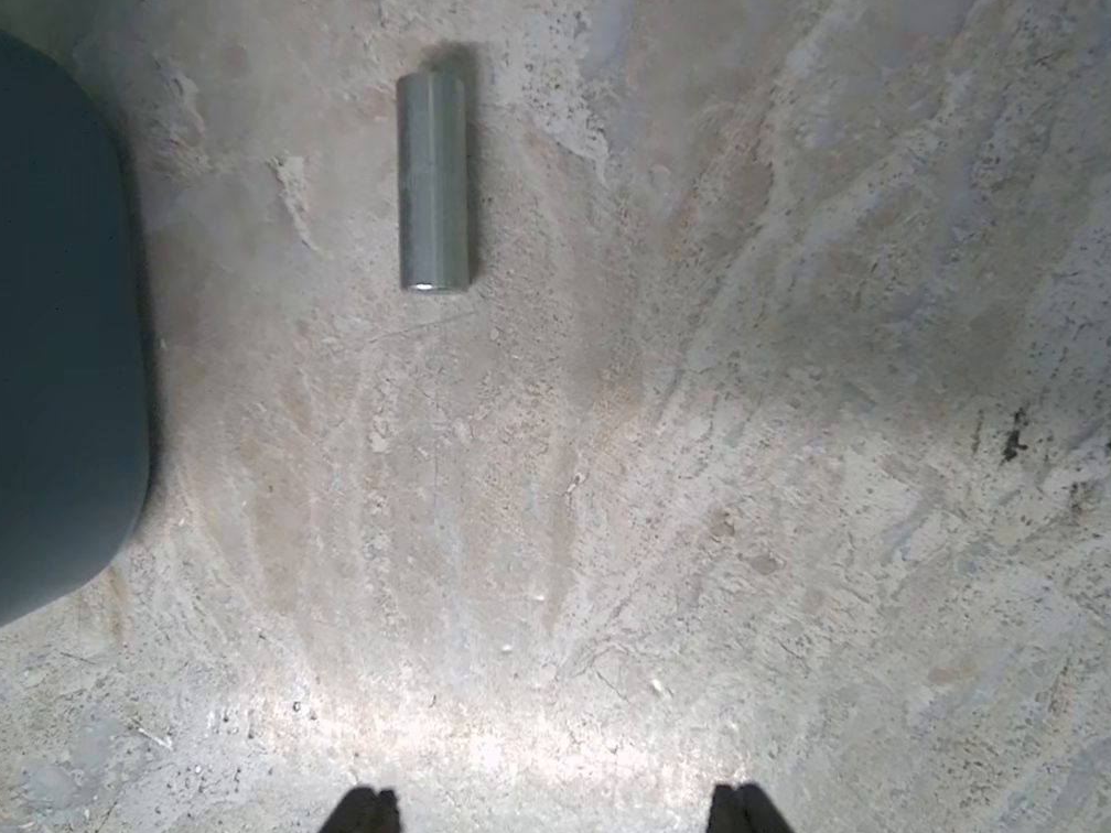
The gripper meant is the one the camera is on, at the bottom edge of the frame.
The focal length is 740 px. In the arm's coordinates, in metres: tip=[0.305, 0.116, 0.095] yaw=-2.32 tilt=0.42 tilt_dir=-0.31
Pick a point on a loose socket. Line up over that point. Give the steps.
Loose socket: at (437, 182)
Spot straight below the gripper: (611, 592)
Error right in the picture: about -0.041 m
Error up in the picture: about 0.092 m
Picture right, in the arm's axes = (cos(yaw), sin(yaw)) = (cos(-2.32), sin(-2.32)) = (-0.681, -0.732)
Picture up, in the arm's axes = (-sin(yaw), cos(yaw)) = (0.732, -0.681)
Move = error right * picture right + error up * picture up = -0.041 * (-0.681, -0.732) + 0.092 * (0.732, -0.681) = (0.095, -0.033) m
Target = tip + move = (0.305, 0.116) + (0.095, -0.033) = (0.400, 0.083) m
Distance to move = sqrt(0.095^2 + (-0.033)^2) = 0.101 m
Lined up already (within 0.02 m)? 0.101 >= 0.02, so no
